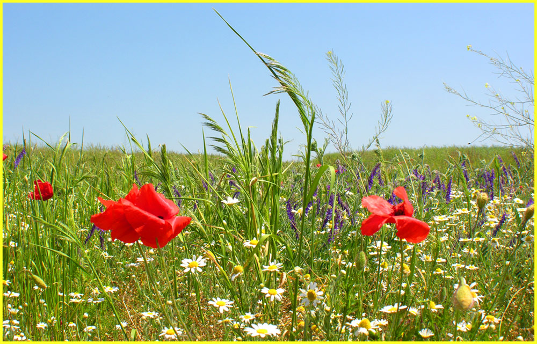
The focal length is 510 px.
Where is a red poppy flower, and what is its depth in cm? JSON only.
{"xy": [142, 217], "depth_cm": 37.8}
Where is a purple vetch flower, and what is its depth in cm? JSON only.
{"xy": [291, 218], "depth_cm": 69.6}
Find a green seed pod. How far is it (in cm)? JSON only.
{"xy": [463, 297], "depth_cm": 34.2}
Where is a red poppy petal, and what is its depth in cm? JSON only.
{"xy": [148, 226], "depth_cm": 38.1}
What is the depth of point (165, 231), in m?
0.384
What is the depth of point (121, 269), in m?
0.629
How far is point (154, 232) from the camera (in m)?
0.382
